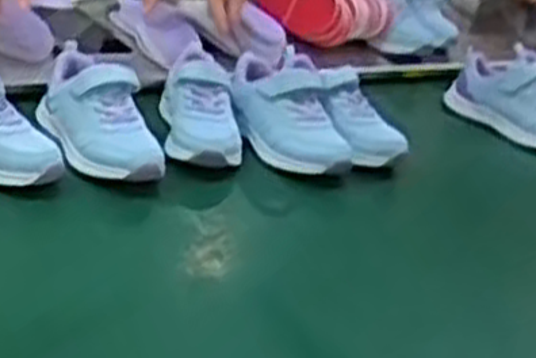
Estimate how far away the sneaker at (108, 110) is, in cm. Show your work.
Edges: (76, 42), (76, 170)
True span parallel to the image plane ≈ 12.6 cm
Span in pixels = 170 - 42 = 128 px
Focal length ≈ 1050 px
Depth = focal length · true span / span in pixels = 1050 · 12.6 / 128 = 103.4 cm
